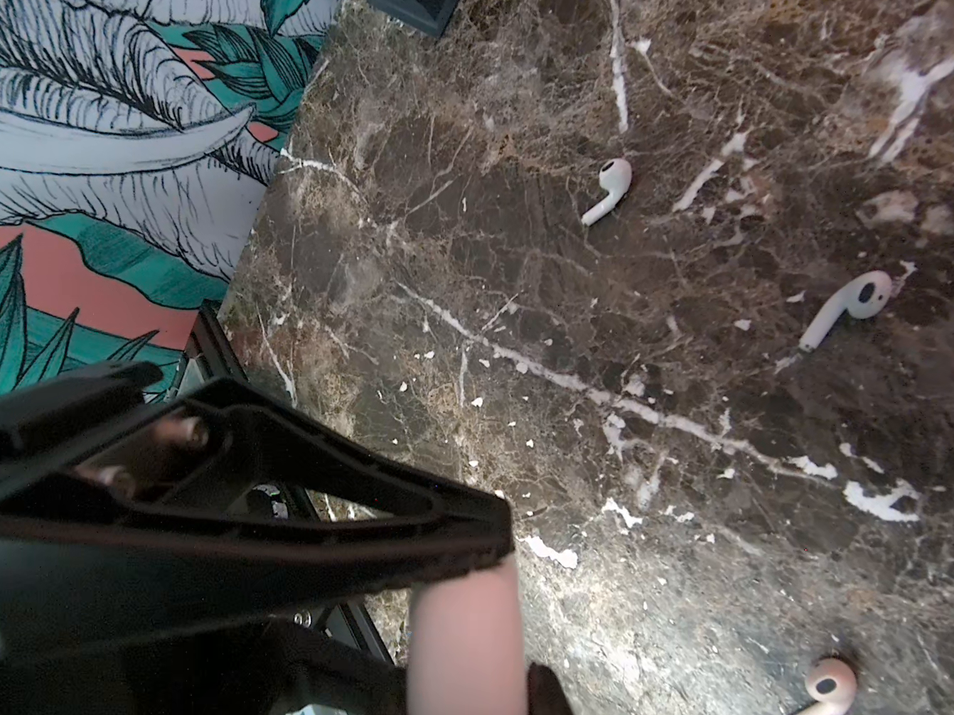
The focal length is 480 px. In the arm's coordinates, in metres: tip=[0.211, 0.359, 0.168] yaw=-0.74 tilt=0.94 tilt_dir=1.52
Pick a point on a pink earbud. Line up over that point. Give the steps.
Pink earbud: at (824, 696)
Going straight down, the gripper lands at: (690, 599)
Error right in the image ≈ 0.045 m
Error up in the image ≈ -0.025 m
Image right, in the arm's axes = (cos(yaw), sin(yaw)) = (cos(-0.74), sin(-0.74)) = (0.738, -0.674)
Image up, in the arm's axes = (-sin(yaw), cos(yaw)) = (0.674, 0.738)
Move = error right × image right + error up × image up = 0.045 × (0.738, -0.674) + (-0.025) × (0.674, 0.738) = (0.016, -0.049) m
New position = tip + move = (0.211, 0.359) + (0.016, -0.049) = (0.227, 0.310) m
Distance to move = √(0.016² + (-0.049)²) = 0.052 m
Already lined up (within 0.02 m)? 0.052 ≥ 0.02, so no
